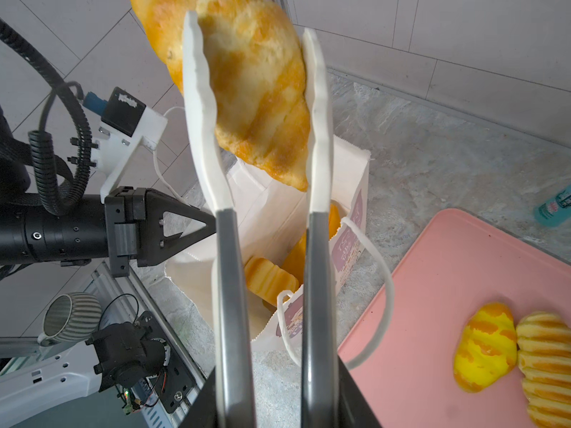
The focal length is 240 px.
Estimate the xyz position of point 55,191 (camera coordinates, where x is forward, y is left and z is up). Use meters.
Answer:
(0.158, 0.154, 0.014)

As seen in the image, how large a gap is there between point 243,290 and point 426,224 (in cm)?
46.6

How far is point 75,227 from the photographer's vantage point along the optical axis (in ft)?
0.64

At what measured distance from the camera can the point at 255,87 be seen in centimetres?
10.8

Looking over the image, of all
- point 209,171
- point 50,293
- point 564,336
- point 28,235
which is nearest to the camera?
point 209,171

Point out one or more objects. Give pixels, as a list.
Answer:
- cord handles (388, 282)

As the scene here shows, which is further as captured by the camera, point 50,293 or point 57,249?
point 50,293

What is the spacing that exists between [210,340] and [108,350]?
174mm

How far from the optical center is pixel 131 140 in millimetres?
216

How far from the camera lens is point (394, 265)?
0.44 m

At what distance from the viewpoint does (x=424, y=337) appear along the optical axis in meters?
0.38

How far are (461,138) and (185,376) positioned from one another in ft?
2.30

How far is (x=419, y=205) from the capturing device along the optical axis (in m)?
0.47

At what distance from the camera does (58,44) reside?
41.1cm

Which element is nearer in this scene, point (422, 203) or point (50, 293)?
point (422, 203)

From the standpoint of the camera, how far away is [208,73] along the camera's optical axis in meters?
0.09

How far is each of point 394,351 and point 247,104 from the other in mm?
418

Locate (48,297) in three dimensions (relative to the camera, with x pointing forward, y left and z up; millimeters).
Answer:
(573, 596, -196)
